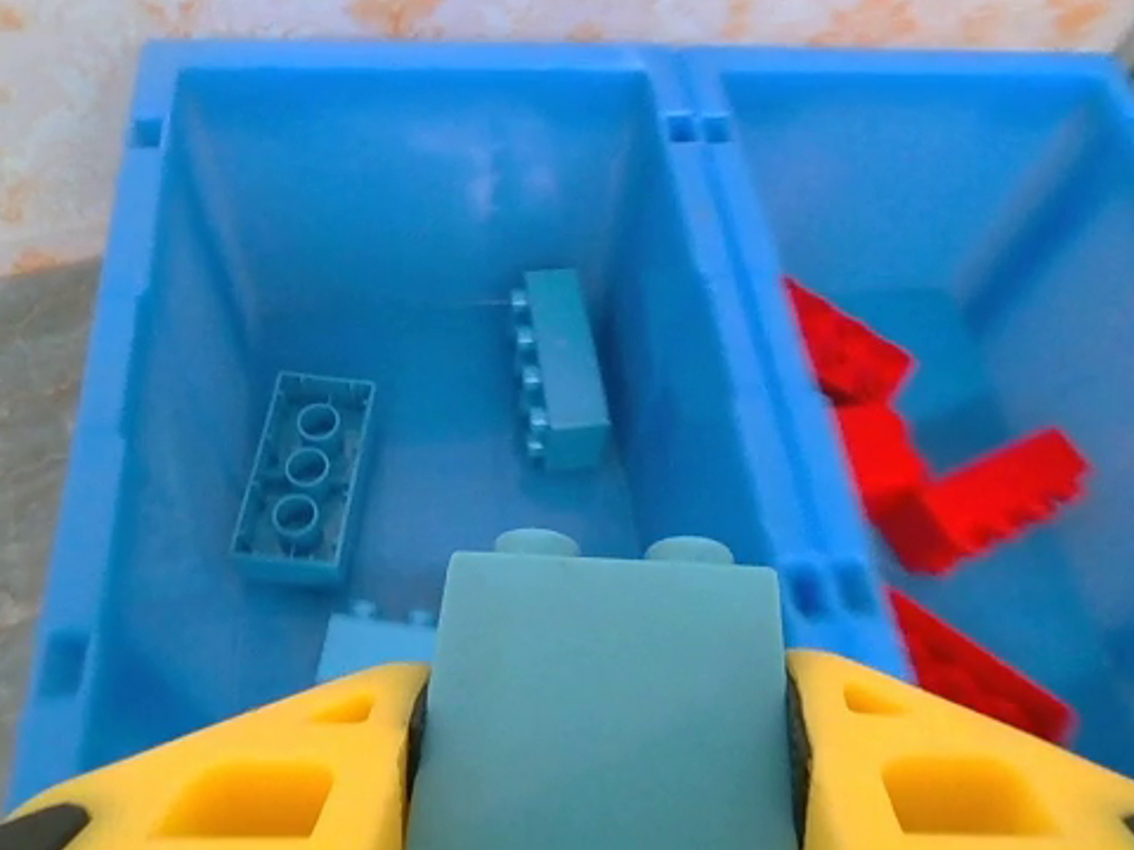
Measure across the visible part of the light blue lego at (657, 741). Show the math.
True size ≈ 2.9 cm
Endpoints: (424, 741), (787, 741)
Size in pixels = 787 - 424 = 363 px
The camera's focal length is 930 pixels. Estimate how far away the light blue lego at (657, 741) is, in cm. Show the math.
Depth = focal length × true size / size in pixels = 930 × 2.9 / 363 = 7.4 cm
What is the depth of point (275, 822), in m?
0.07
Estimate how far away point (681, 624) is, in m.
0.08
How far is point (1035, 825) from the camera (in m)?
0.06
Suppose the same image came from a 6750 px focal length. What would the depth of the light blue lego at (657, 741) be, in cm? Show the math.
Depth = focal length × true size / size in pixels = 6750 × 2.9 / 363 = 53.9 cm
